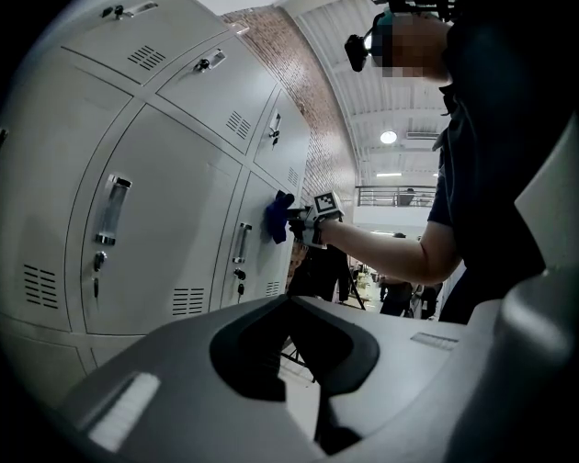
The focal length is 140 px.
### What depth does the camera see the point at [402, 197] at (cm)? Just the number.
399.4

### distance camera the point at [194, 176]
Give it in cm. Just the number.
23.9

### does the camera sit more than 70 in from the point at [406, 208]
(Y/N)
Y

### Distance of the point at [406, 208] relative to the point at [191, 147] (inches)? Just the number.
211.8

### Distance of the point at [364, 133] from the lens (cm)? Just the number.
375.1

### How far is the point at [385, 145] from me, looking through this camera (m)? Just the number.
3.785

